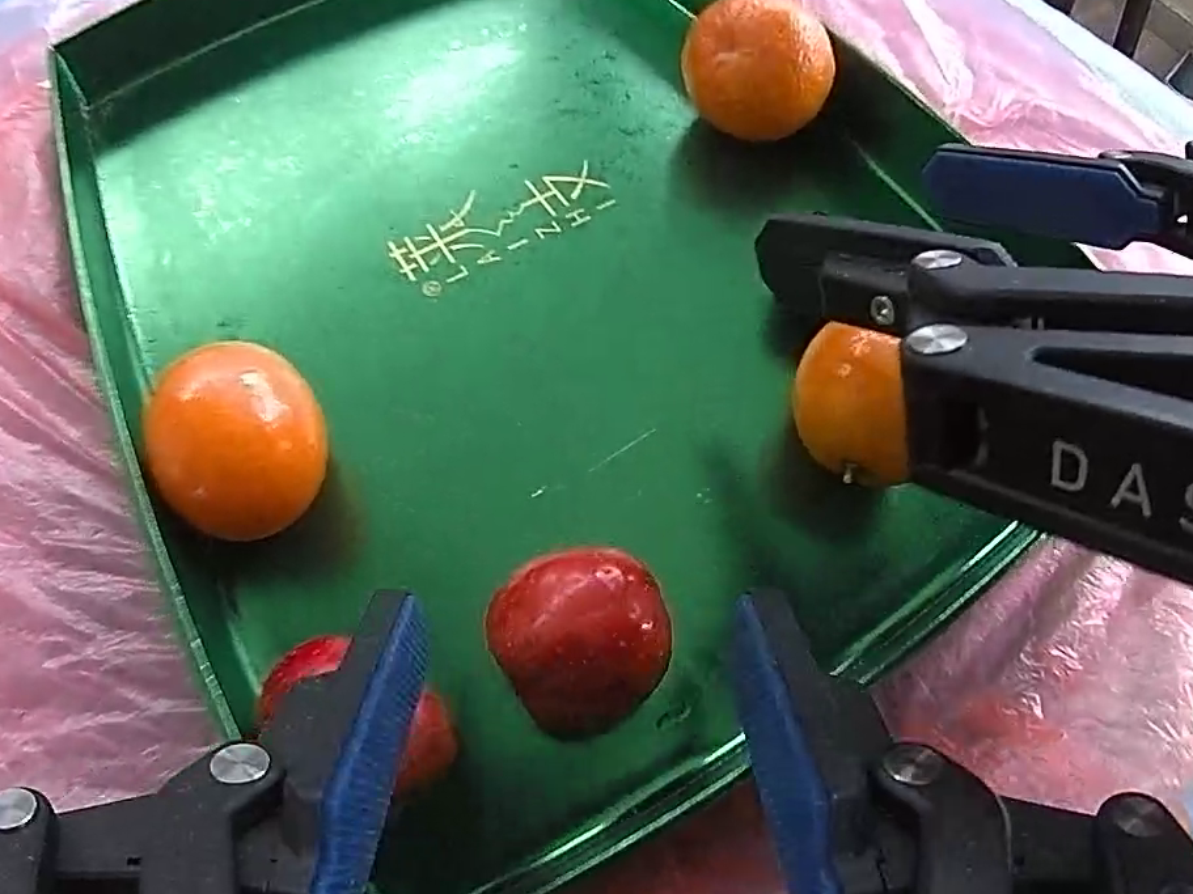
Operator: After the wrist spins the camera half a turn around its viewing axis, where would the red fruit located at (583, 639) be relative to the orange located at (235, 432): right or left?
Robot: Left
Operator: As a diptych made by cutting this image in two, which panel shows the orange located at (235, 432), left or right?
Robot: Left
